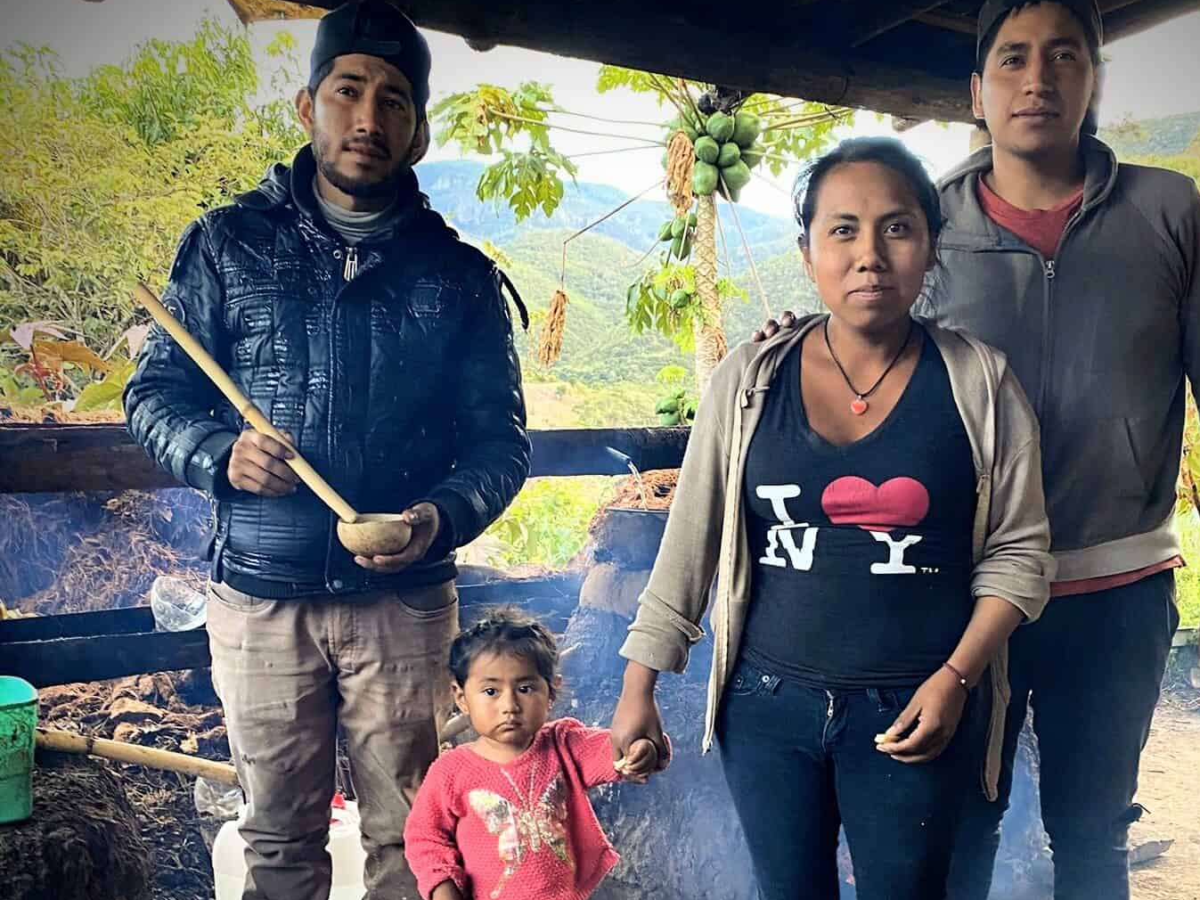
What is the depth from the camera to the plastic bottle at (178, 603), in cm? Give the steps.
Edges: (178, 574), (178, 632)
Real size parallel to the image plane ≈ 18.7 cm
Size in pixels = 632 - 574 = 58 px
Focal length ≈ 1140 px
Depth = focal length * real size / size in pixels = 1140 * 18.7 / 58 = 367.6 cm
